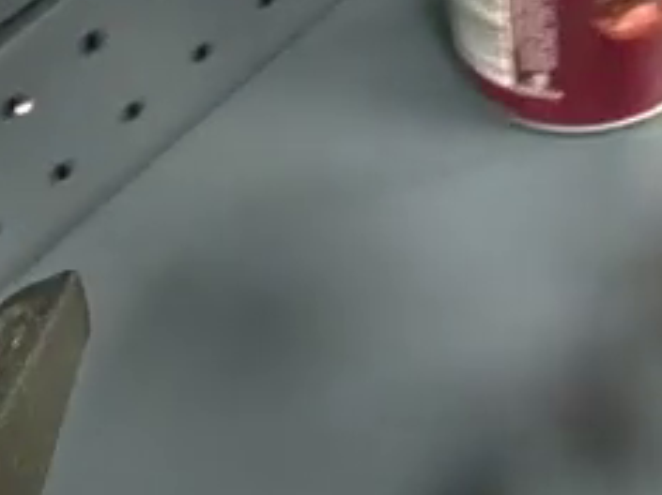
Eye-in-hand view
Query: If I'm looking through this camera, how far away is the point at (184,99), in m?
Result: 0.256
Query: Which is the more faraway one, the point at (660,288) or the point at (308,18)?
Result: point at (308,18)
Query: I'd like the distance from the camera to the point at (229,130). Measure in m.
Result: 0.259
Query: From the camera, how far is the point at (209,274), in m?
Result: 0.233
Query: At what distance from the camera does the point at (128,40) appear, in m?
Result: 0.236
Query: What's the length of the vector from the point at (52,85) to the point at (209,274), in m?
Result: 0.058
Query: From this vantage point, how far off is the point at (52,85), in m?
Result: 0.227
